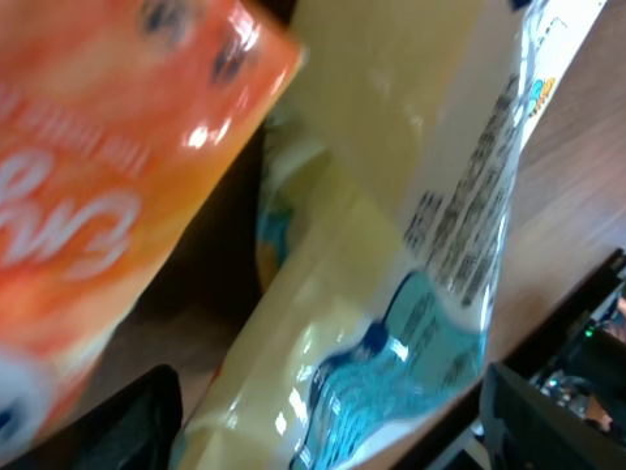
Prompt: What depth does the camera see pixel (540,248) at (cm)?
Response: 28.2 cm

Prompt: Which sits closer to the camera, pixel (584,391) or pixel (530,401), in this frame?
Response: pixel (530,401)

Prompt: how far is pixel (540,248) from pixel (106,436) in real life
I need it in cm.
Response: 28.7 cm

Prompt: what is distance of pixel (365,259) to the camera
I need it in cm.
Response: 7.6 cm

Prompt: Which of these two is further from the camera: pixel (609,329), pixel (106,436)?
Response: pixel (609,329)

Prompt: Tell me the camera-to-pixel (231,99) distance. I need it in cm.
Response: 5.1 cm

